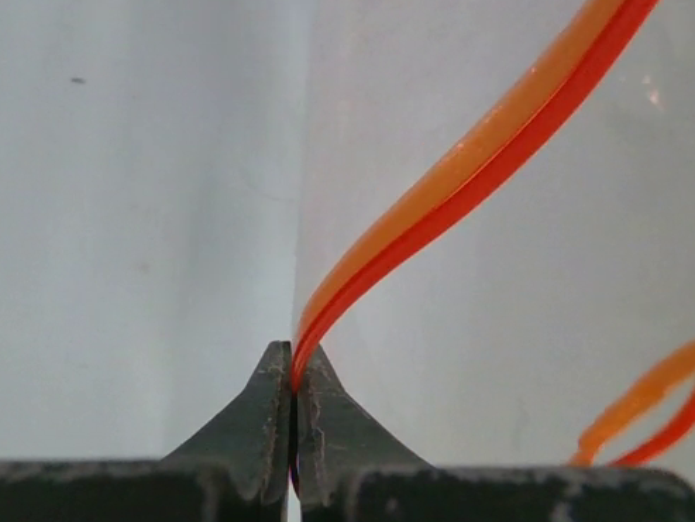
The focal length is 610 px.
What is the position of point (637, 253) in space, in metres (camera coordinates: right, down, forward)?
(0.184, -0.005, 0.401)

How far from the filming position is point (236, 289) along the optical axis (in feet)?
1.43

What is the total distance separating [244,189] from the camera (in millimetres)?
439

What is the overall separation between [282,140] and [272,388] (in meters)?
0.35

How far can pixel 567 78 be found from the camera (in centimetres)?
40.9

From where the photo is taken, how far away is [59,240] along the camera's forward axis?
458 mm

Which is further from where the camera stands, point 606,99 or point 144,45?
point 144,45

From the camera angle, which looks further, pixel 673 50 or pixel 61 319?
pixel 61 319

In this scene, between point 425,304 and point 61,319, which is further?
point 61,319

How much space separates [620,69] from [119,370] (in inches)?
16.03

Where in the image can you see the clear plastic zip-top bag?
[549,295]

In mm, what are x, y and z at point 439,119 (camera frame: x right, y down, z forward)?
(61, -95, 419)

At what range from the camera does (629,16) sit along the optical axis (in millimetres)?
407

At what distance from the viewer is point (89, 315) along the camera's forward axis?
0.45 metres

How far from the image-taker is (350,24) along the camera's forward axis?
0.43m

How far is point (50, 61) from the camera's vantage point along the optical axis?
1.530ft

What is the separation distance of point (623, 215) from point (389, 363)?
17.9 cm

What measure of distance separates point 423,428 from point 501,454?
0.175 ft
